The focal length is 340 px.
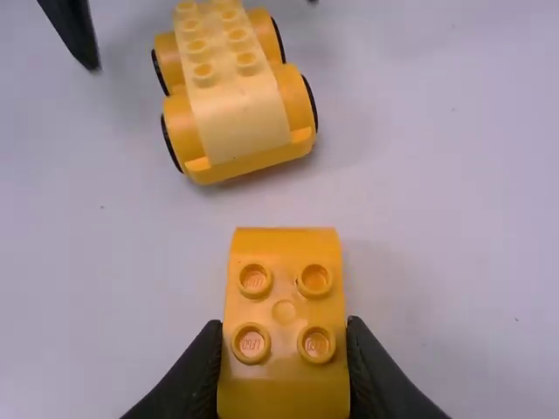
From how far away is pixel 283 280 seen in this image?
0.302 ft

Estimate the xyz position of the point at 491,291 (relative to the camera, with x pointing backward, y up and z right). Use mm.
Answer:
(-117, -27, 72)

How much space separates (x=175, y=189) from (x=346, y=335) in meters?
0.10

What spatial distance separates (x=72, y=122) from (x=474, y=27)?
23.1 cm

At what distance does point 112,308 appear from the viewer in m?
0.13

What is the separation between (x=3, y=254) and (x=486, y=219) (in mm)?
199

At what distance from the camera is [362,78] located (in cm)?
18.0

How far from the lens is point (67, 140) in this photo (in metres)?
0.18

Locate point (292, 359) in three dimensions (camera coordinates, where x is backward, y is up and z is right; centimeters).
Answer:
(-8.3, -3.5, 0.3)

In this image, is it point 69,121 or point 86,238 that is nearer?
point 86,238

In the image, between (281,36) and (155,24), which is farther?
(155,24)

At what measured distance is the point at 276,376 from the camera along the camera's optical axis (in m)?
0.08

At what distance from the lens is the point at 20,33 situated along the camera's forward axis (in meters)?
0.24

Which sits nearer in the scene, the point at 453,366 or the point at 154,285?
the point at 453,366

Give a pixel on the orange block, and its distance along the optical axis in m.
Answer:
(284,292), 0.090 m

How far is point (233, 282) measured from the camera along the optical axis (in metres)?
0.09

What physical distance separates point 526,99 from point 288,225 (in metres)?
0.13

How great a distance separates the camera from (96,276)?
0.14m
